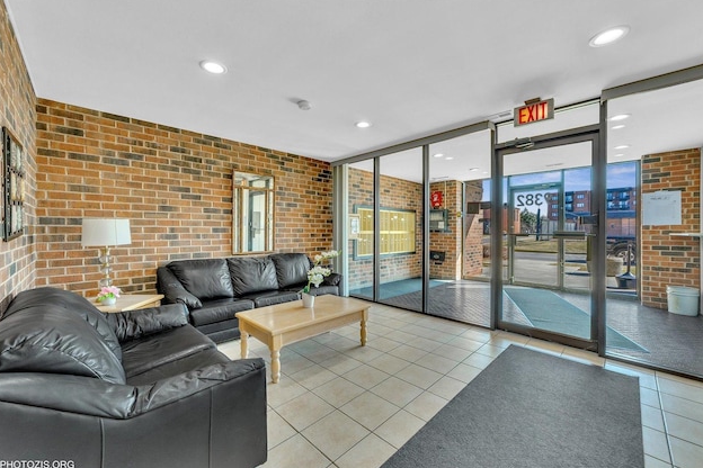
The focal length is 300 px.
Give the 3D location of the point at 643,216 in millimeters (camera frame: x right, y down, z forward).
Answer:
(4262, -253, 4371)

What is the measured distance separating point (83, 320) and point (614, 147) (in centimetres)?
608

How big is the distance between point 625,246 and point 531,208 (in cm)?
299

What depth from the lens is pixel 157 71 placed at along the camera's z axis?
2.39 meters

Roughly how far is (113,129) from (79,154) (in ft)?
1.39

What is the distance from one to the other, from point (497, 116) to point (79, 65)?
3.82m

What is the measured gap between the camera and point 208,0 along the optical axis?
1.65 metres

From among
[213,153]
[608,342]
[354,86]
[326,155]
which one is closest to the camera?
[354,86]

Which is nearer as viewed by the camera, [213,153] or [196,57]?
[196,57]

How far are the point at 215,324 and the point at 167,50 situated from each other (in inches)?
97.3

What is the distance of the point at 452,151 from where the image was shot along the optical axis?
4612 millimetres

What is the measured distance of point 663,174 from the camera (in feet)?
14.3

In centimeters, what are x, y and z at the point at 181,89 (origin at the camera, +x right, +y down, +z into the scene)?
(-151, -129, 270)

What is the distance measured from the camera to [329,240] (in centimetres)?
562

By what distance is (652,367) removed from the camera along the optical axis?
258cm

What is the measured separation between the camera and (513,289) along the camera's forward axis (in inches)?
184

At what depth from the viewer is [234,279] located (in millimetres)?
3906

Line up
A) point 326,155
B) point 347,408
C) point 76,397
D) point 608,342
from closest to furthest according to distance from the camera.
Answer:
point 76,397 < point 347,408 < point 608,342 < point 326,155

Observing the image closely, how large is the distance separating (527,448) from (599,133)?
2795mm

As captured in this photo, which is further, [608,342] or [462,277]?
[462,277]

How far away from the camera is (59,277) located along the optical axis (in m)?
3.03

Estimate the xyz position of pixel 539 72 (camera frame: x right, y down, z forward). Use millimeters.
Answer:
(1491, -1283, 2384)
